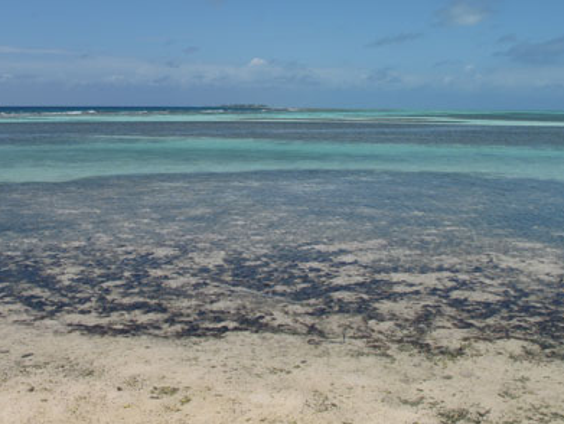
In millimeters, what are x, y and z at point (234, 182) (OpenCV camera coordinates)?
(-1078, -671, 13969)

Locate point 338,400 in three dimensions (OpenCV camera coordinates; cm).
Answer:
(32, 109, 370)

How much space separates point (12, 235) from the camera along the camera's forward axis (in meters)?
7.99

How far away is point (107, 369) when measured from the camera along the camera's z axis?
158 inches

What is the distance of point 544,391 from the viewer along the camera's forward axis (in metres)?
3.87

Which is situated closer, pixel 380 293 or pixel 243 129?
pixel 380 293

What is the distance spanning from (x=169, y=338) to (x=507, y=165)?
16061 mm

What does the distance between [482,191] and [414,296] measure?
785 cm

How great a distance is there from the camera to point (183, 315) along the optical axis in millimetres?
5109

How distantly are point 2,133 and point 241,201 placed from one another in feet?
92.7

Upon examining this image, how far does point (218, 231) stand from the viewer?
27.8 ft

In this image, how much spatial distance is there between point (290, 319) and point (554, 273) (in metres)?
3.12

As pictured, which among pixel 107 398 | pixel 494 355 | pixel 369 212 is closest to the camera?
pixel 107 398

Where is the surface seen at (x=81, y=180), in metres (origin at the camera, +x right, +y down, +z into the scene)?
(-4.55, -0.70, 13.90)

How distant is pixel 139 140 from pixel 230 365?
1058 inches

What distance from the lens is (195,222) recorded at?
908cm

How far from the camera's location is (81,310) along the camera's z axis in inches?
203

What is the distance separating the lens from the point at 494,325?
498 centimetres

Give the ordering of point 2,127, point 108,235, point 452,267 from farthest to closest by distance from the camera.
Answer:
1. point 2,127
2. point 108,235
3. point 452,267

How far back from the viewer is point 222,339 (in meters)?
4.60

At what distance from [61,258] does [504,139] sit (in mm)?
30202

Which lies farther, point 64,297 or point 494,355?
point 64,297

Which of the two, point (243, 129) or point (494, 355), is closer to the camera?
point (494, 355)
